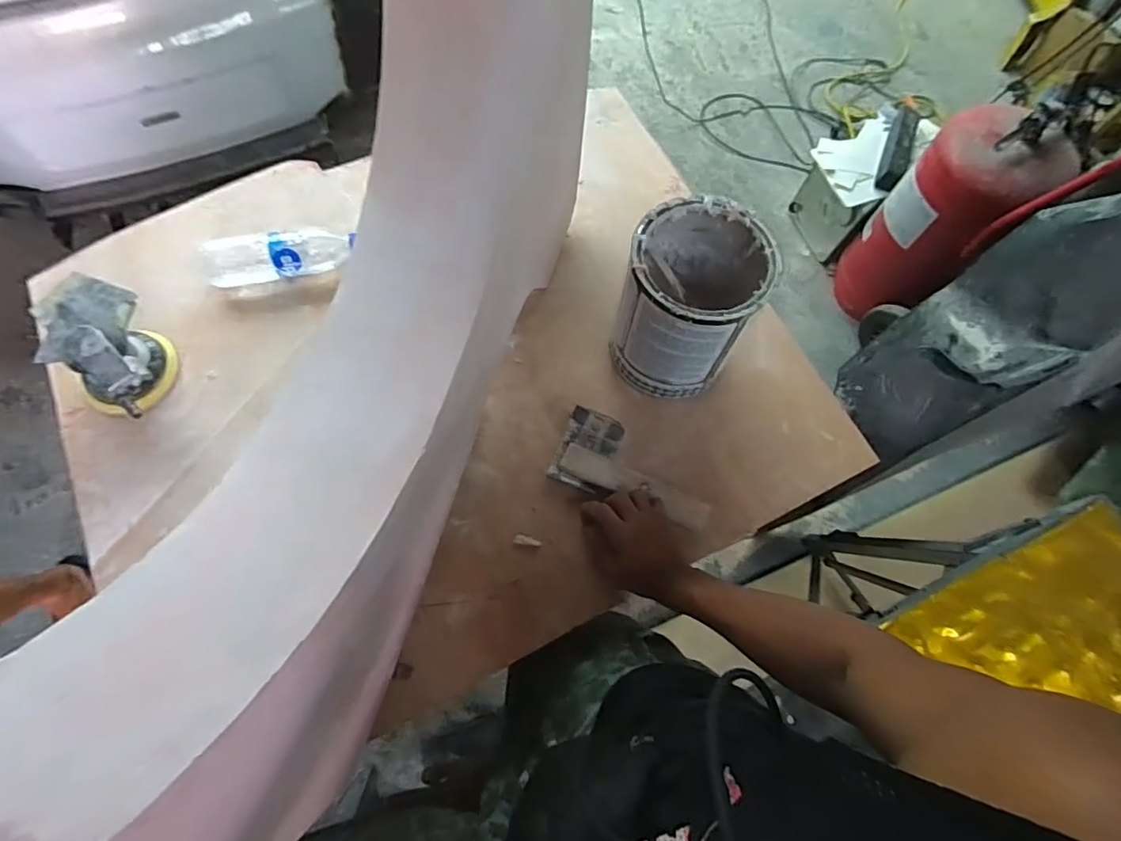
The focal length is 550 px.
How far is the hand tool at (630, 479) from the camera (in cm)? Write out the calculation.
Edges: (557, 457), (707, 520)
Actual span across the line of sight ≈ 20.4 cm
Span in pixels = sqrt((707 - 557)^2 + (520 - 457)^2) = 163 px
Depth = focal length * actual span / span in pixels = 550 * 20.4 / 163 = 68.8 cm
